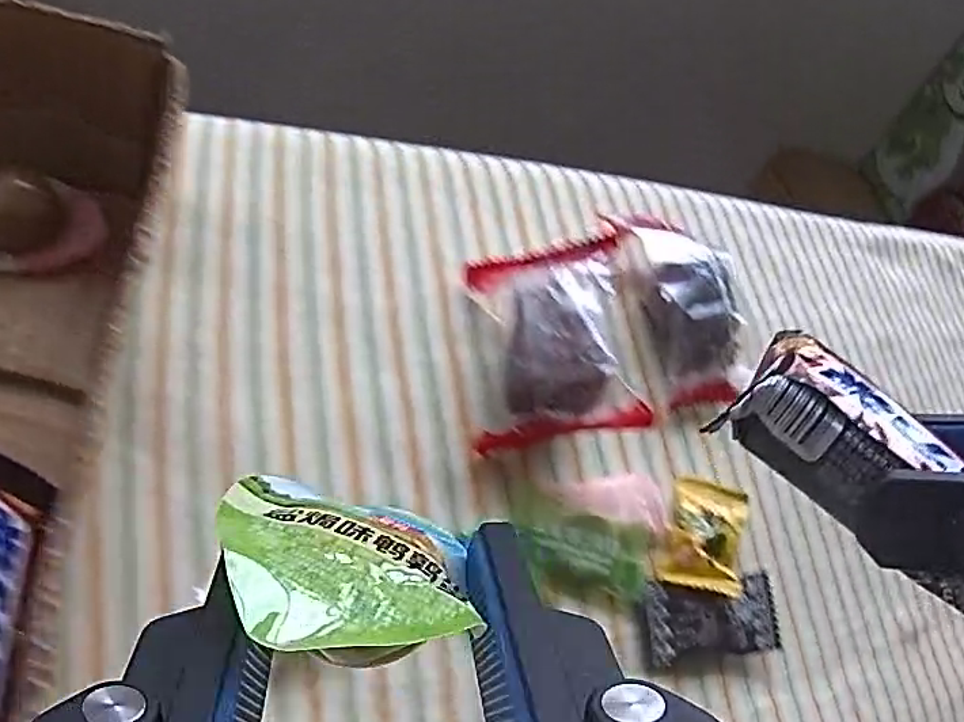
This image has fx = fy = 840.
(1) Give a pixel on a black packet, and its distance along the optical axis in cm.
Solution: (706, 618), 23.4 centimeters
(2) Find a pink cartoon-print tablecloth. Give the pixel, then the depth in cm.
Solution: Pink cartoon-print tablecloth not found
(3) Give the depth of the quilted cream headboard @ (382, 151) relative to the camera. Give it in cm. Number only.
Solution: Not in the image
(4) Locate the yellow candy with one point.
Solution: (706, 536)
